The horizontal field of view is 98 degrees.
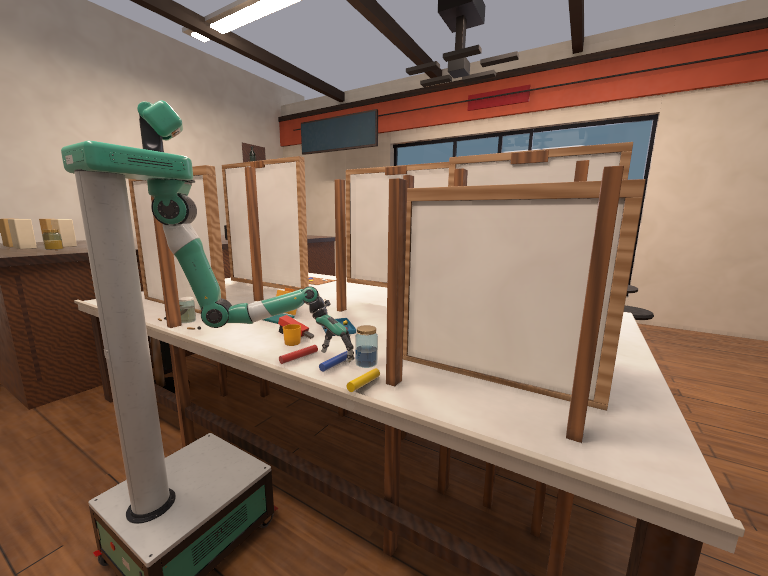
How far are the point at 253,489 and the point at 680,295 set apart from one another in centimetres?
539.9

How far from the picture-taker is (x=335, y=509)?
5.299ft

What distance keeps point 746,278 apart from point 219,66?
861.0 centimetres

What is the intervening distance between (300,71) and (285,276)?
443.2 centimetres

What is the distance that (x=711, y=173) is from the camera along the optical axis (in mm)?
4020

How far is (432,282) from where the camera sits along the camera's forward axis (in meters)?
1.344

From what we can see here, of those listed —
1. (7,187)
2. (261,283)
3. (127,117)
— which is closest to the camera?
(261,283)

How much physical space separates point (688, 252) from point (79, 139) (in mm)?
8213

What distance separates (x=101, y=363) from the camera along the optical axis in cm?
246.6

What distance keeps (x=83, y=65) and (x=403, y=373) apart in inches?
242.90

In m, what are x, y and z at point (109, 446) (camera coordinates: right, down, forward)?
(-1.685, 0.973, 2.035)

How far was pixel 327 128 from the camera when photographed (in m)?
5.796

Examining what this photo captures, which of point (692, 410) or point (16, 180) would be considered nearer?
point (692, 410)

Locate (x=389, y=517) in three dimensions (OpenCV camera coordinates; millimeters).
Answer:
(21, 873, 1260)

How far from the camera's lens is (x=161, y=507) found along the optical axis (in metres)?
1.244

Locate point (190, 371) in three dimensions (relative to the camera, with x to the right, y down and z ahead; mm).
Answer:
(-1771, 764, 3033)

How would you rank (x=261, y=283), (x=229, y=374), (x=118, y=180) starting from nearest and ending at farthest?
(x=118, y=180), (x=261, y=283), (x=229, y=374)

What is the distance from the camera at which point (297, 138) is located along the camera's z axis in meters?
7.120

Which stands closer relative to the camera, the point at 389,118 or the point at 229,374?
the point at 229,374

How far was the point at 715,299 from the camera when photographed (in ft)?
13.755

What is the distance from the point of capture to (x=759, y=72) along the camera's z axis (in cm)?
364.4

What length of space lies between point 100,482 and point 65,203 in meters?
4.460

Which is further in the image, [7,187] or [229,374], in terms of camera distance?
[7,187]
